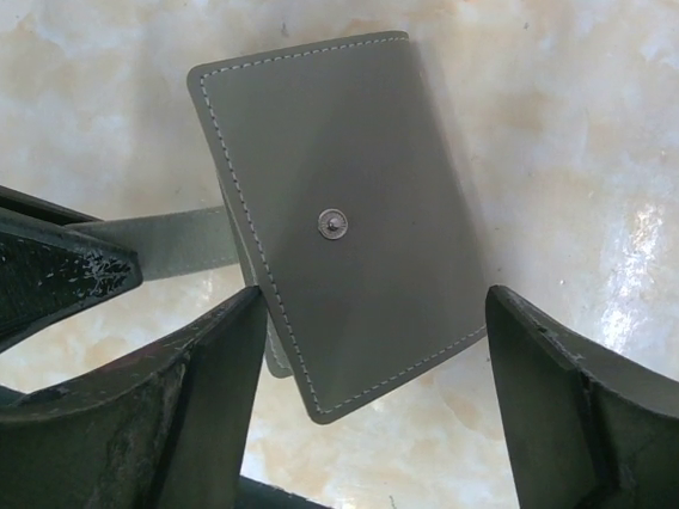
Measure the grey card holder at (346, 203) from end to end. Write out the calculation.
Physical size: about 10.4 cm
Opposite edges: (295, 48), (401, 384)
Size in pixels = sqrt((401 - 295)^2 + (384 - 48)^2) = 352 px
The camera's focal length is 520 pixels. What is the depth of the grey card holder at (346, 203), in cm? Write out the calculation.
Distance from the camera = focal length * physical size / size in pixels = 520 * 10.4 / 352 = 15.4 cm
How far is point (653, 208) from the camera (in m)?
0.17
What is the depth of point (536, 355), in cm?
10.1
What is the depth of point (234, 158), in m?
0.14
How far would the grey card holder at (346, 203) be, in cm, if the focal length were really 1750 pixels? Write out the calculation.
Distance from the camera = focal length * physical size / size in pixels = 1750 * 10.4 / 352 = 51.7 cm
